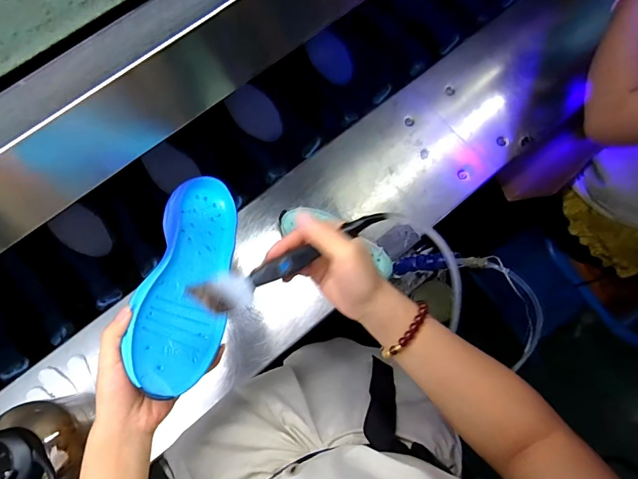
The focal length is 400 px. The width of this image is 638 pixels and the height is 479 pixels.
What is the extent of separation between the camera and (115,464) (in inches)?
12.40

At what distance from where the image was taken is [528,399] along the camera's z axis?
34.3 centimetres

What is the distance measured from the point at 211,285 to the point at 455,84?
28.18 inches

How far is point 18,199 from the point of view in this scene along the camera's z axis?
572 millimetres

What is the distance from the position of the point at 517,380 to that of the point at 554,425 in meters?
0.041

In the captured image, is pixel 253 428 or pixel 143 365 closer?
pixel 143 365

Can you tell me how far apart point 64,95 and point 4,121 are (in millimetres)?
44

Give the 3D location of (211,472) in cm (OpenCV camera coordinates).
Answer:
(-11.7, 25.1, 40.9)

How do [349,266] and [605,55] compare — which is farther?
[605,55]

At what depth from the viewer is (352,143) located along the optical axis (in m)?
0.762

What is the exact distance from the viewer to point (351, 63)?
2.781 feet

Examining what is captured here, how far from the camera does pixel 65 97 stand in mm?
280

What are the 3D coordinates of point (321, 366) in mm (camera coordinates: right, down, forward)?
(1, 175, 541)

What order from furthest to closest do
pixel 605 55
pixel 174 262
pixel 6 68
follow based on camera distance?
1. pixel 605 55
2. pixel 174 262
3. pixel 6 68

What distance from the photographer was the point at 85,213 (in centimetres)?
66.6

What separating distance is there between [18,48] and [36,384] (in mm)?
511

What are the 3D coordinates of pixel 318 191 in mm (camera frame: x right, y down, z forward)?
(-5, -84, 737)

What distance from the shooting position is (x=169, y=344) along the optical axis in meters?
0.366

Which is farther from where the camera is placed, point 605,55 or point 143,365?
point 605,55

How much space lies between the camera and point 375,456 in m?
0.286

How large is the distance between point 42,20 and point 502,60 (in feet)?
2.784

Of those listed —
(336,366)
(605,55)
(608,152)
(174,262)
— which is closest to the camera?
(174,262)

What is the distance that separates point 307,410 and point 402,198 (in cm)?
43.3
